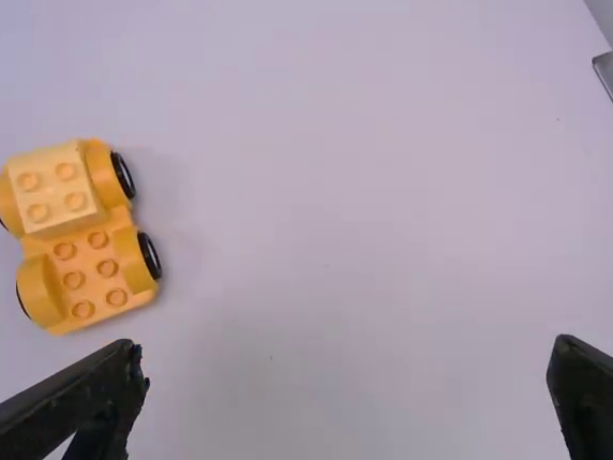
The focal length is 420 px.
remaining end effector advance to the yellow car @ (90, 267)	105 mm.
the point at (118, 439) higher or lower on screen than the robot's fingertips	Lower.
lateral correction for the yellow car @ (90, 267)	Left.
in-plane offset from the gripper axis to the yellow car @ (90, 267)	128 mm to the left, then 46 mm down.
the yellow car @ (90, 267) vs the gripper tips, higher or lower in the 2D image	Higher.
